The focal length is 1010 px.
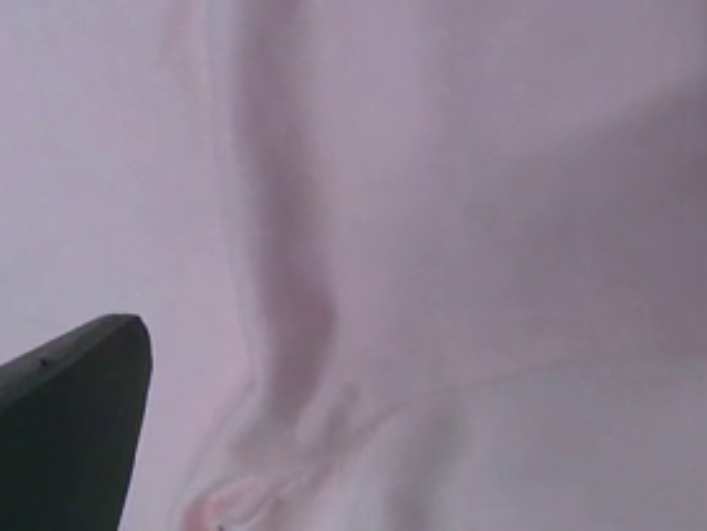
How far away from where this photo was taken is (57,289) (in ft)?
0.983

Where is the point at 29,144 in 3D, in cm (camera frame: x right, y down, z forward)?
(-8.7, -3.3, 28.3)

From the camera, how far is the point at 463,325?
0.237m

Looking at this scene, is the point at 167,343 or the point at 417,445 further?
the point at 167,343

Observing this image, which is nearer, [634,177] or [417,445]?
[634,177]

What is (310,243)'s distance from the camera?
250 millimetres

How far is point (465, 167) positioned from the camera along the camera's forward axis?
0.221m

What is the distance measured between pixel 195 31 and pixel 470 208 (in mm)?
79

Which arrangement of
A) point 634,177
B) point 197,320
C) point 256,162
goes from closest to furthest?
1. point 634,177
2. point 256,162
3. point 197,320

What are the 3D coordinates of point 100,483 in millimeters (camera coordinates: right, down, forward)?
(-32, 28, 135)

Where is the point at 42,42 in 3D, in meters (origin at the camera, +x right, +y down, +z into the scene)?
(-0.080, -0.058, 0.267)

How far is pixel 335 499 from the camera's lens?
0.278 m

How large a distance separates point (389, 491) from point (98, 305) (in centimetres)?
9.8

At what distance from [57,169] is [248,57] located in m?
0.074

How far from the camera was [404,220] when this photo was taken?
0.768 ft

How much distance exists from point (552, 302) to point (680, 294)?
0.029 meters

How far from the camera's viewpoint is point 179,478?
30.6 cm

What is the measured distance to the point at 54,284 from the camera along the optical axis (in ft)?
0.983

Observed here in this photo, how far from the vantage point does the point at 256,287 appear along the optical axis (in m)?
0.263

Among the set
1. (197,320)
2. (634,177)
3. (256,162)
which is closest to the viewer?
(634,177)

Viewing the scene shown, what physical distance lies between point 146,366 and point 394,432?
11.5 centimetres

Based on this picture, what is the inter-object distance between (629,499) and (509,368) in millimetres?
41
